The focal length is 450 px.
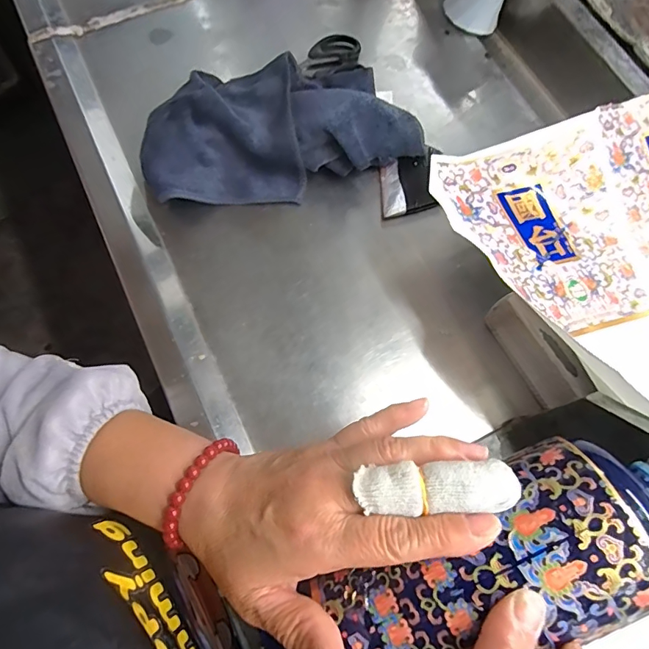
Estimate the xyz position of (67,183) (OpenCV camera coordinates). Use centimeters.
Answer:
(-72.7, -39.6, 126.2)

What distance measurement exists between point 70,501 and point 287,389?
161 millimetres

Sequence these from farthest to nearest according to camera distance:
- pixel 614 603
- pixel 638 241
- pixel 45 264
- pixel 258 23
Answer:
pixel 45 264 → pixel 258 23 → pixel 638 241 → pixel 614 603

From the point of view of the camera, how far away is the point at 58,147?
1.245 meters

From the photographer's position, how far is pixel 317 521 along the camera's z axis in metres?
0.199

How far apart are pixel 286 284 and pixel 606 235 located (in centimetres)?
24.8

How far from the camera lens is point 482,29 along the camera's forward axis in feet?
1.595

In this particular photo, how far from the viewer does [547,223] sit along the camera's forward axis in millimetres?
331

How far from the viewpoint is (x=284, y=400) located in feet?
1.122

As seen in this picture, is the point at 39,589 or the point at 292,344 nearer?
the point at 39,589

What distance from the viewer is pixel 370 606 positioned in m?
0.197

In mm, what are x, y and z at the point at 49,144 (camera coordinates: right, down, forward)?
(-766, -499, 1249)

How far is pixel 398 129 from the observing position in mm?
397

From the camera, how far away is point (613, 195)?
0.346 meters

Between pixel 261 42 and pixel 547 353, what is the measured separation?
0.432 meters

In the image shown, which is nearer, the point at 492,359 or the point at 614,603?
the point at 614,603

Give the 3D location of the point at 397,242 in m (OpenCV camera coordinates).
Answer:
(0.066, -0.073, 0.406)

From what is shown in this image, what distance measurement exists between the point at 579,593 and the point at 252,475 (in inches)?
6.19

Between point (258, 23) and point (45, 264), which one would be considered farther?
point (45, 264)

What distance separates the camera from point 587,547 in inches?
7.19

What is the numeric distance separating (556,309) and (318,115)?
0.233 meters

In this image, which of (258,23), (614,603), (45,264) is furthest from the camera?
(45,264)

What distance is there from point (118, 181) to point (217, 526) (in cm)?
34.1
